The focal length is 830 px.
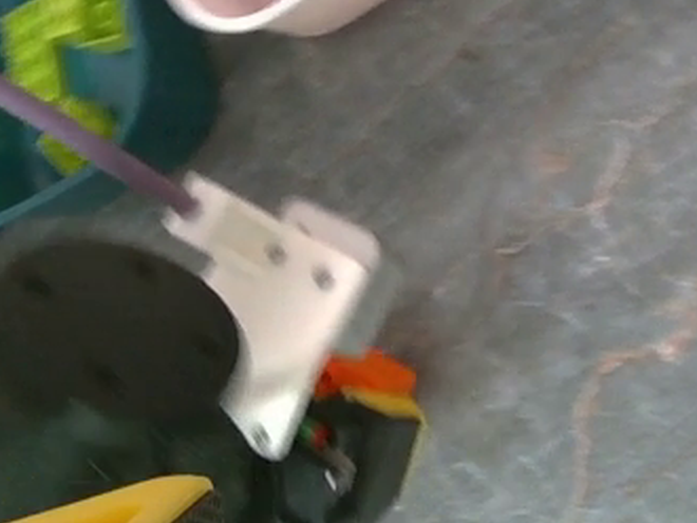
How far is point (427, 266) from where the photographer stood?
381mm

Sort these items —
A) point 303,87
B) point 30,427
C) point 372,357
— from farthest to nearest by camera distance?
point 303,87 → point 372,357 → point 30,427

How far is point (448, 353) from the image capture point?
0.376 metres

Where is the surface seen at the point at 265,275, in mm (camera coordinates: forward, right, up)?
(269, -26, -4)

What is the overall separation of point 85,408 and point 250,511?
0.119 meters

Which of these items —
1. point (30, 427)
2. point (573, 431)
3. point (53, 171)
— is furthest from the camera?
point (53, 171)

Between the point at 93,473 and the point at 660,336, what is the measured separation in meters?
0.234

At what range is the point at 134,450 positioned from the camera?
172 mm

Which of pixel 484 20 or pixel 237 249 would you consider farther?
pixel 484 20

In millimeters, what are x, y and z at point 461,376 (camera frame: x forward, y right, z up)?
(373, 51, -51)

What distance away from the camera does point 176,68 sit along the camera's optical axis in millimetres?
406

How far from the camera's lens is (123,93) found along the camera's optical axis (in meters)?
0.476

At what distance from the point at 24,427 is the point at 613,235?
0.249m

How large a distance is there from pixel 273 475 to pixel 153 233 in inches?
8.92

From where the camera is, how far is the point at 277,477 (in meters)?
0.277

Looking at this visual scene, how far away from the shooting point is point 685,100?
31.7 cm

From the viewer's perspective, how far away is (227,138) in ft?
1.445

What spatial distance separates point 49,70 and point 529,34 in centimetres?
28.6

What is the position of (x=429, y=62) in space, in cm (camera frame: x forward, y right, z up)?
(37.8, 3.8, 9.3)

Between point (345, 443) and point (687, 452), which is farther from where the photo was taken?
point (687, 452)

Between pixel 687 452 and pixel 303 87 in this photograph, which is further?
pixel 303 87

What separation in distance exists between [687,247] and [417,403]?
0.142m

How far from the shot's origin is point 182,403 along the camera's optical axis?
0.587ft
